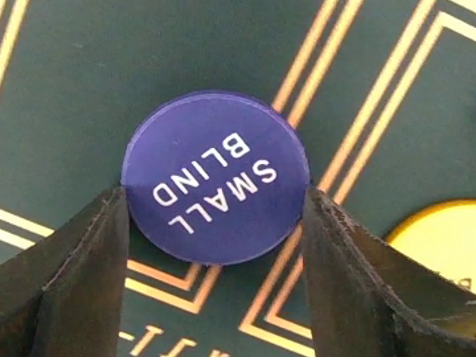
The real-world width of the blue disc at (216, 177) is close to 4.6 centimetres.
